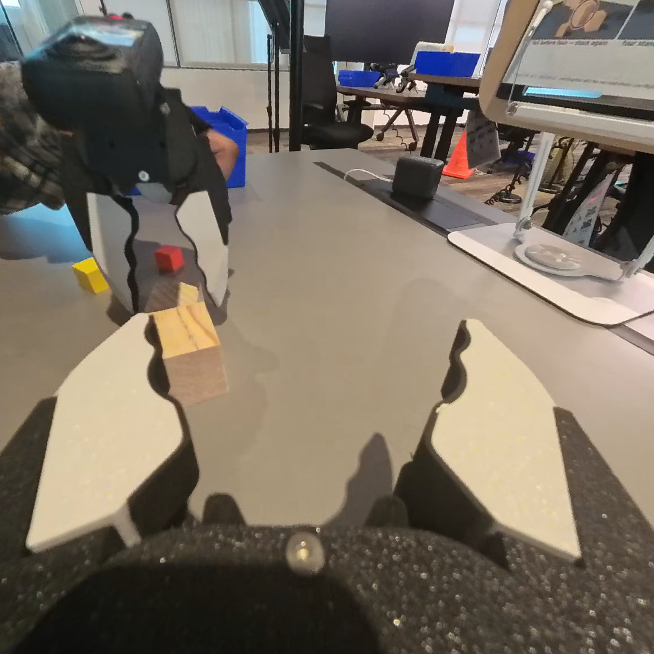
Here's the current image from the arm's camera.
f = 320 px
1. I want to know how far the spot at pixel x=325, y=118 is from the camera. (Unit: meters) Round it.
About 2.64 meters.
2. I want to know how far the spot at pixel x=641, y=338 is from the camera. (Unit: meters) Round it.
About 0.33 meters.
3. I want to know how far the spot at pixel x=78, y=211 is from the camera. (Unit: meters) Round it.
About 0.21 meters.
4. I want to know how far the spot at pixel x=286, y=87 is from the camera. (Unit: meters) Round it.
About 4.61 meters.
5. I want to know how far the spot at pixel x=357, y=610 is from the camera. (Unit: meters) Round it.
About 0.04 meters.
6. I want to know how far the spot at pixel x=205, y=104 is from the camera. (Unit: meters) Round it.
About 4.35 meters.
